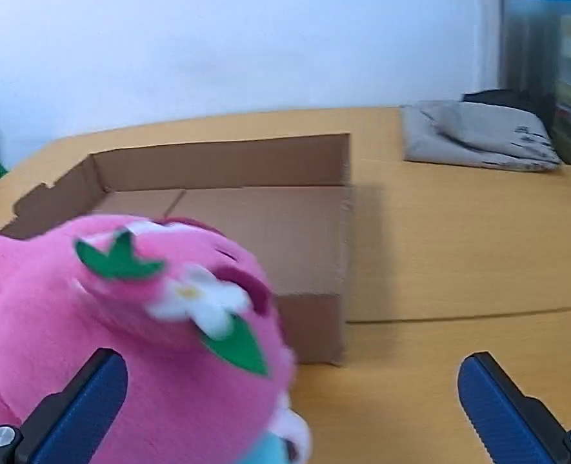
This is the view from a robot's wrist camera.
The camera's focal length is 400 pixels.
**How far off is the folded grey cloth at x=475, y=140 from whoever took this picture?
[A] 1953 mm
[B] 1125 mm
[C] 3391 mm
[D] 648 mm**
D

**Is the separation between the spot at x=517, y=263 and the camera under 230 mm?
[A] Yes
[B] No**
B

**Tell me the distance from the viewpoint to the spot at x=48, y=115.
[A] 1093 mm
[B] 730 mm
[C] 325 mm
[D] 487 mm**
A

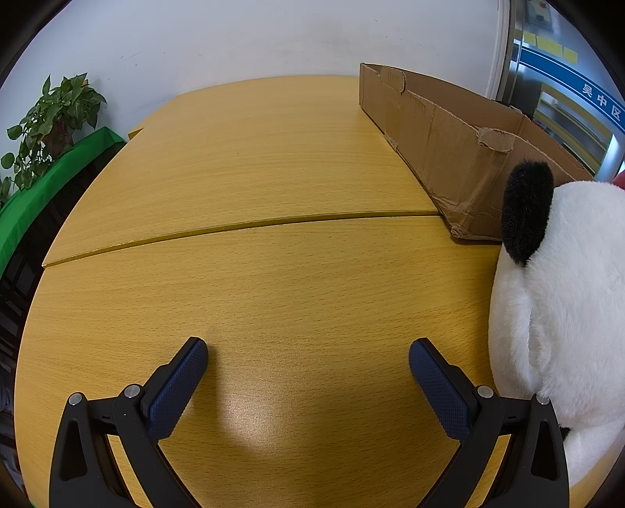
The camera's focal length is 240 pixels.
**How far off is the wooden table at x=254, y=164 from whoever took this picture?
[A] 216 mm
[B] 95 mm
[C] 143 mm
[D] 326 mm**
A

**Is the separation between the spot at x=338, y=362 and the camera under 250 mm?
[A] Yes
[B] No**
A

**Tell me the distance from the viewpoint to the spot at x=353, y=367.
[A] 29 mm
[B] 45 mm
[C] 69 mm
[D] 107 mm**
D

